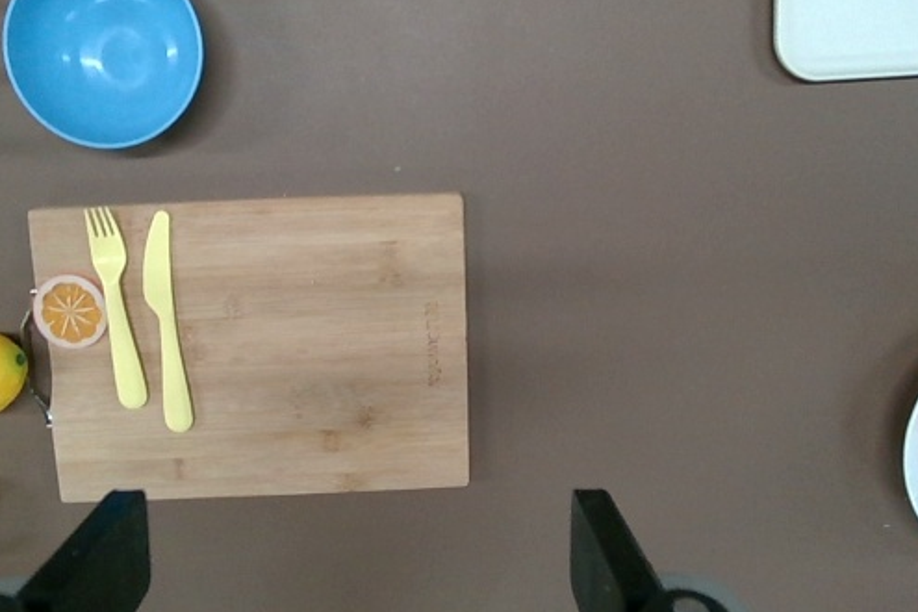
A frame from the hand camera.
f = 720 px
Looking at the wooden cutting board, how wide is it?
A: 158 cm
B: 32 cm
C: 55 cm
D: 93 cm
B
Tell me if the orange at pixel (69, 301) would slide into a 2.2 cm opening without touching the sides.
A: Yes
B: No
B
What depth does the camera see the wooden cutting board at?
A: 6 cm
B: 56 cm
C: 26 cm
D: 12 cm
B
So how far is the orange at pixel (69, 301) from the wooden cutting board at pixel (323, 305)?
A: 13 cm
B: 19 cm
B
